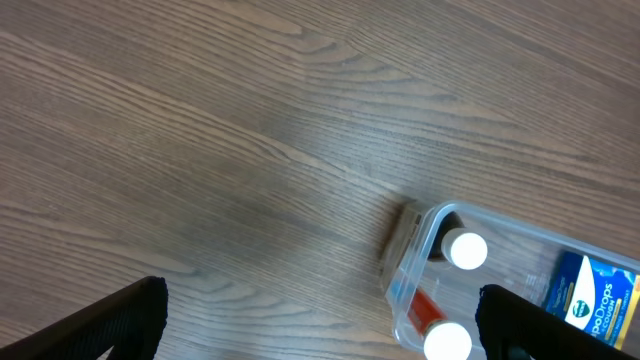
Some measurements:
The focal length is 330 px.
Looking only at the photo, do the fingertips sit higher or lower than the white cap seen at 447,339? higher
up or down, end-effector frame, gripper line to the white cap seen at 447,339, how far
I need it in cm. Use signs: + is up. -13.0
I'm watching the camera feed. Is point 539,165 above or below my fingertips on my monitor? above
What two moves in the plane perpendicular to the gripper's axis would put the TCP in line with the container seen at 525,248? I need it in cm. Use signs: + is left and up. -24.1, -16.6
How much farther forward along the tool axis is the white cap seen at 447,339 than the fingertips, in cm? 8.6
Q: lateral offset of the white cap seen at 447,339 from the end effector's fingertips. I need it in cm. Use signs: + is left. -9.1
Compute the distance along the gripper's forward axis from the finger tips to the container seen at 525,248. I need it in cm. 23.6
